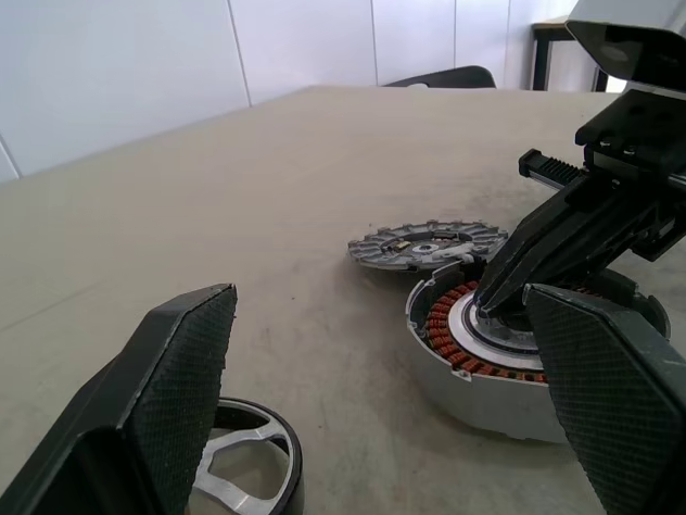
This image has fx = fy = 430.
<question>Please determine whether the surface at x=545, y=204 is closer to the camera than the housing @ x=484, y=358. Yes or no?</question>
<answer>No</answer>
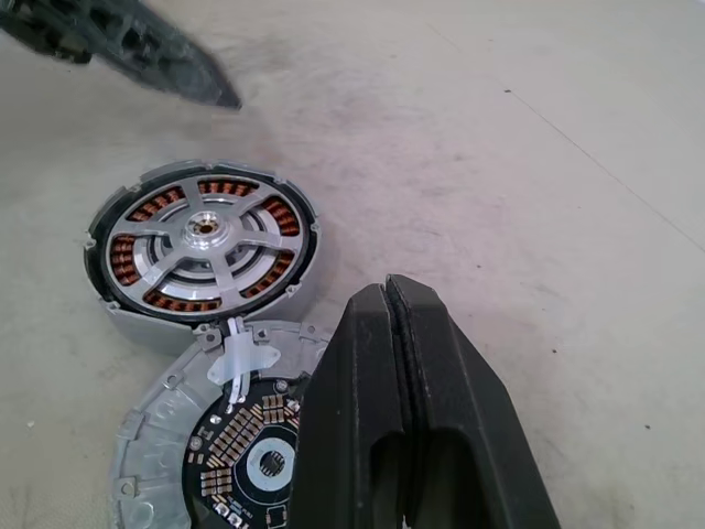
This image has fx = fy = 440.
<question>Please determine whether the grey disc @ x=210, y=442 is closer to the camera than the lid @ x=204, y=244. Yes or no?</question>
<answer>Yes</answer>
